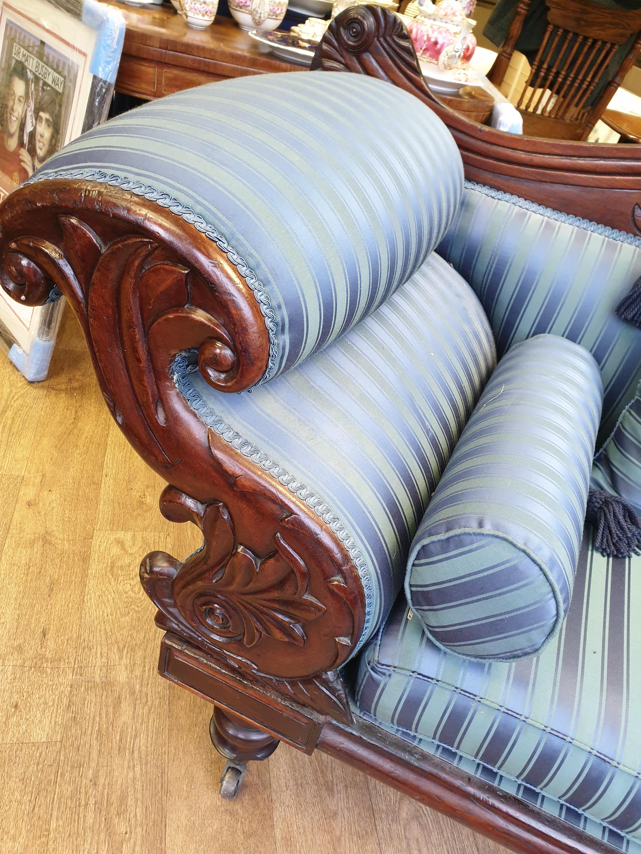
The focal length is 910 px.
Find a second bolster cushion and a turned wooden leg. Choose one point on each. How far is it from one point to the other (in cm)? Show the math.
Second bolster cushion: at (511, 506), depth ~ 97.9 cm
Turned wooden leg: at (237, 747), depth ~ 131.3 cm
Offset across the image ~ 49.6 cm
Depth offset = 131.3 - 97.9 = 33.4 cm
Distance = sqrt(offset across the image**2 + depth offset**2) = sqrt(49.6**2 + 33.4**2) = 59.8 cm
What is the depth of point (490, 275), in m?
1.541
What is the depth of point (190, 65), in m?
1.901
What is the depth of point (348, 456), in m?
1.010
